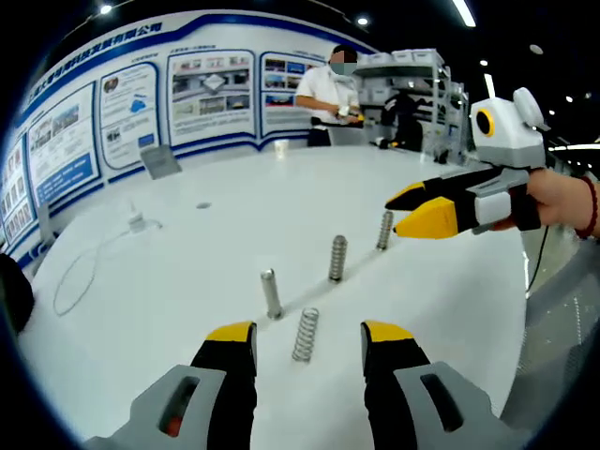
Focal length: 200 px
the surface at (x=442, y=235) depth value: 5 inches
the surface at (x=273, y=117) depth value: 81 inches
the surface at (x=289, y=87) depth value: 77 inches
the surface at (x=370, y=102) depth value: 86 inches
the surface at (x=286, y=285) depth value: 9 inches
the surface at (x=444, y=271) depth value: 9 inches
